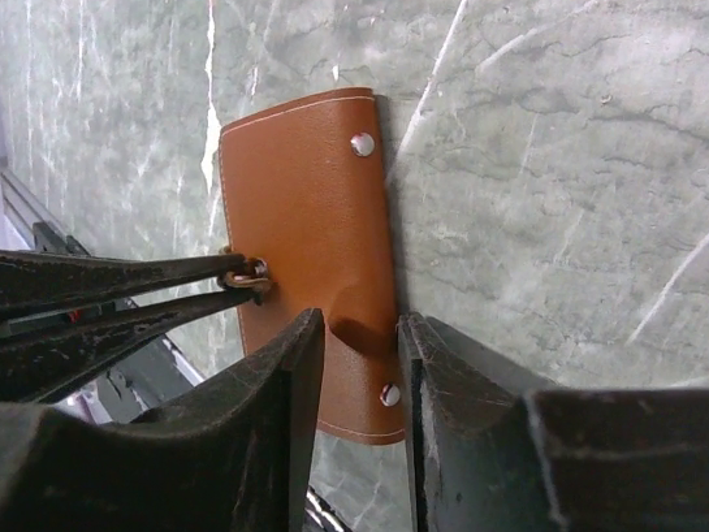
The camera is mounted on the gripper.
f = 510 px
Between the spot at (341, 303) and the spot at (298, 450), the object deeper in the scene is the spot at (341, 303).
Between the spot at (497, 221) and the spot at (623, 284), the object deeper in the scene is the spot at (497, 221).
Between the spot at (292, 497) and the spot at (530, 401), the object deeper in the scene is the spot at (292, 497).
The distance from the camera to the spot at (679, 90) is 9.0 cm.
